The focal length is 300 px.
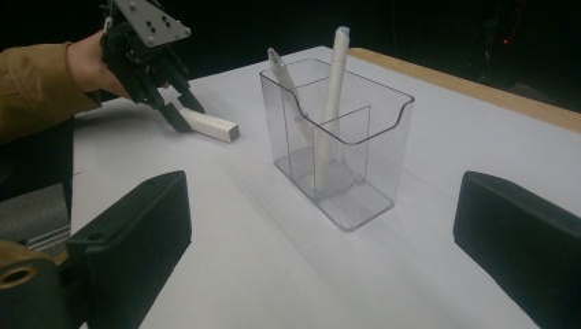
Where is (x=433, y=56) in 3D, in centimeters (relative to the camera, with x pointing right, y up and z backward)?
(71.8, 54.2, -147.6)

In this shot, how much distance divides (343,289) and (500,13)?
1931 millimetres

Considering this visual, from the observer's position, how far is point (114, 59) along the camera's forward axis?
0.34m

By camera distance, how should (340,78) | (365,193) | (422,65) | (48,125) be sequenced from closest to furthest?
(365,193)
(340,78)
(48,125)
(422,65)

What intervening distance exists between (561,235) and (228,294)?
19.1 centimetres

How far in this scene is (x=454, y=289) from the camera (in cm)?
19.6

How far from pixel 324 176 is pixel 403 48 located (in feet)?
4.86

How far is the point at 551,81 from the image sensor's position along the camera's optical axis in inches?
59.27

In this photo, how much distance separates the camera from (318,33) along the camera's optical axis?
3.898 feet

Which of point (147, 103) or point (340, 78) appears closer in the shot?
point (340, 78)

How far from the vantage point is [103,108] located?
0.48m

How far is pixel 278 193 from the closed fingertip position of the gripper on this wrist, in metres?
0.18

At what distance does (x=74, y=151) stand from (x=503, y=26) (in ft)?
6.58

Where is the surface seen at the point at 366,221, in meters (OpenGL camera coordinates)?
(0.064, -0.046, -0.247)

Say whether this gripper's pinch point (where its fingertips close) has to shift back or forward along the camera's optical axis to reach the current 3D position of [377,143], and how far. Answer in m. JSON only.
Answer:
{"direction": "forward", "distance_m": 0.087}

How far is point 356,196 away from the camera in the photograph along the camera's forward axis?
219 millimetres

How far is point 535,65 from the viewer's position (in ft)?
5.14

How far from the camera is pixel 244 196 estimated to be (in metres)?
0.29

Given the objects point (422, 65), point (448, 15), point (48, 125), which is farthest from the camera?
point (422, 65)

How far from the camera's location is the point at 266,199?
0.28m

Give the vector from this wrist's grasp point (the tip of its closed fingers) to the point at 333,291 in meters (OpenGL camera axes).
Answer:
(0.021, -0.078, -0.090)

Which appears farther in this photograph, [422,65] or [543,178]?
[422,65]

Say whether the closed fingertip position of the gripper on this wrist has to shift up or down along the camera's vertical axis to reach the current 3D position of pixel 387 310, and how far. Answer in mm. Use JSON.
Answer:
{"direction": "down", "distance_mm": 85}

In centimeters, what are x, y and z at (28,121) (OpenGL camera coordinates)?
(-34.2, 5.8, -38.5)

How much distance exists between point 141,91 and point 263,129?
153mm

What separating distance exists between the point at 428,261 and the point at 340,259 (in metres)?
0.06

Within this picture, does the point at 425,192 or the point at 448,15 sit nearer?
the point at 425,192
